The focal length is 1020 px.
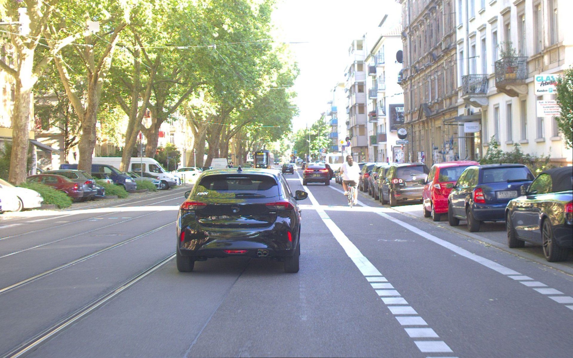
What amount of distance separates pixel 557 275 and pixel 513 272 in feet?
2.22

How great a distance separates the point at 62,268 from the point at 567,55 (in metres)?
26.6

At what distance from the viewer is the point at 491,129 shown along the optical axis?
176ft

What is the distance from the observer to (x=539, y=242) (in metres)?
17.6

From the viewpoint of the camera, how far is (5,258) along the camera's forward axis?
58.2 feet

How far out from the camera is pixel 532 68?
44.5 metres

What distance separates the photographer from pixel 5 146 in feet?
252

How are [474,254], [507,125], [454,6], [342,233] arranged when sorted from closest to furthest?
[474,254], [342,233], [507,125], [454,6]

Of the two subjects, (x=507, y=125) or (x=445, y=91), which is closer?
(x=507, y=125)

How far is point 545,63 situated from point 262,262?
30162 mm

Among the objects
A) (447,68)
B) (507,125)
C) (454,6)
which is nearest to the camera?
(507,125)

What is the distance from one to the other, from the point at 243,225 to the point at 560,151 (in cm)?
2826

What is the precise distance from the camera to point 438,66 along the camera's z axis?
235ft

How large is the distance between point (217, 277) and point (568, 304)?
15.5 ft

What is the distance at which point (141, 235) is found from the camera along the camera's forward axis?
2294cm

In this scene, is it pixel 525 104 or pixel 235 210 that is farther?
pixel 525 104

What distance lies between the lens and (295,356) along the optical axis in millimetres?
8135

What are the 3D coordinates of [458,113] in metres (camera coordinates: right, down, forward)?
(10.74, -3.78, 63.13)

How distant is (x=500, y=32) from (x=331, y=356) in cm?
4439

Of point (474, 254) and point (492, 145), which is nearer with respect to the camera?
point (474, 254)

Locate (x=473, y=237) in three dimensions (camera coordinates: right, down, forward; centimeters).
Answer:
(397, 130, 2152)

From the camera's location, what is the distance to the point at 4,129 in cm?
7405

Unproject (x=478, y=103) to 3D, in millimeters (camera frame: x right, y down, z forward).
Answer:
(10173, -3776, 53683)
